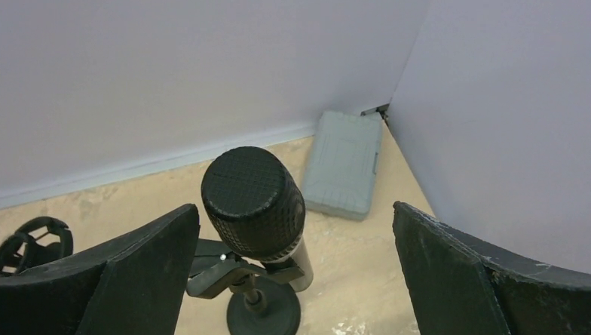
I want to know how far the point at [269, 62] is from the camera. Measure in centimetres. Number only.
51.4

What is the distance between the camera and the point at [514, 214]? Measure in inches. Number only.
16.9

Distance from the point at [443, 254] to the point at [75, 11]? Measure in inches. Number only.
17.8

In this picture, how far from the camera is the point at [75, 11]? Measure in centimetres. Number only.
37.3

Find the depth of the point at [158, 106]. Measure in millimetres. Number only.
523

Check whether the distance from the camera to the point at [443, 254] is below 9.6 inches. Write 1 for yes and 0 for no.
1

